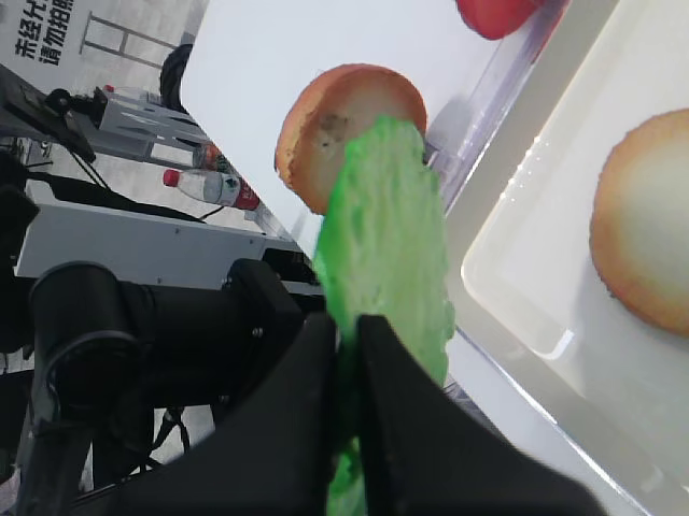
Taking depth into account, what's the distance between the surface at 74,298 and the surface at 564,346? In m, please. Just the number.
0.317
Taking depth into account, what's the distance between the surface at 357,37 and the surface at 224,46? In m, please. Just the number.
0.220
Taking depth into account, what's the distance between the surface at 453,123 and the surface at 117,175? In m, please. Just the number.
3.109
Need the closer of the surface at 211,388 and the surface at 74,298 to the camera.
surface at 74,298
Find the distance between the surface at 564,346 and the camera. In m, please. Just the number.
0.262
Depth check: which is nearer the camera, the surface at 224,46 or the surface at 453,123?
surface at 453,123
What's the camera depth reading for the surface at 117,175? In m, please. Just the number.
3.088
